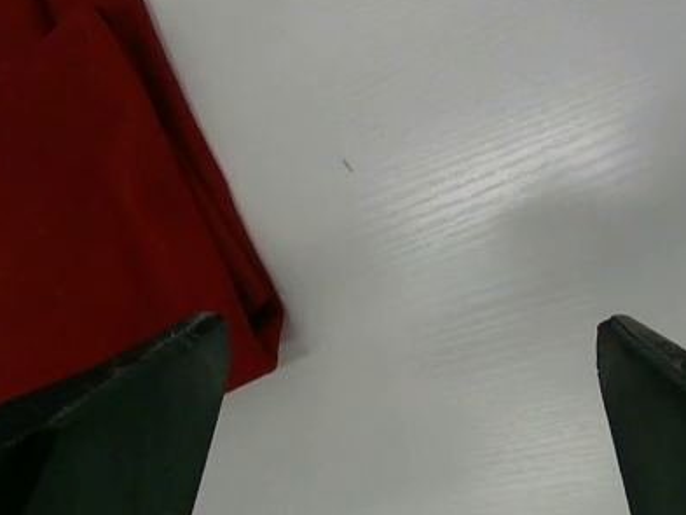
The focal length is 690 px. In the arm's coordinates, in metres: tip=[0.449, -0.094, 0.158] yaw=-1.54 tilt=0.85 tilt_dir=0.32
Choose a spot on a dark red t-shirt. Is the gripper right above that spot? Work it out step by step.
Dark red t-shirt: at (54, 220)
Going straight down, the gripper lands at: (525, 259)
Error right in the picture ≈ -0.213 m
Error up in the picture ≈ 0.017 m
Picture right, in the arm's axes = (cos(yaw), sin(yaw)) = (cos(-1.54), sin(-1.54)) = (0.031, -1.000)
Picture up, in the arm's axes = (-sin(yaw), cos(yaw)) = (1.000, 0.031)
Move = error right × picture right + error up × picture up = -0.213 × (0.031, -1.000) + 0.017 × (1.000, 0.031) = (0.010, 0.214) m
New position = tip + move = (0.449, -0.094) + (0.010, 0.214) = (0.459, 0.120) m
Length of the move = √(0.010² + 0.214²) = 0.214 m
Lined up (within 0.02 m)? 0.214 ≥ 0.02, so no
